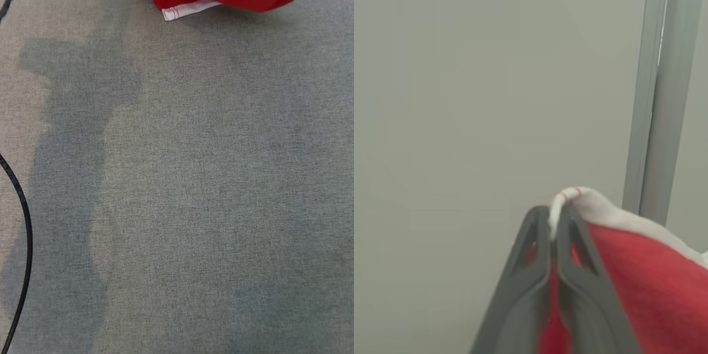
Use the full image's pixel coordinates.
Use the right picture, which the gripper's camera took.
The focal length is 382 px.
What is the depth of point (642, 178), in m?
0.483
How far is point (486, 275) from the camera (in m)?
0.447
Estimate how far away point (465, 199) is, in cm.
41.3
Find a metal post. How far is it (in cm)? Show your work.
Pixel: (670, 50)
Opposite edges: (639, 54), (693, 60)
Size in the image = √((693 - 639)² + (60 - 54)²) = 54 px
True size ≈ 6.3 cm
Depth = focal length · true size / size in the image = 382 · 6.3 / 54 = 44.6 cm
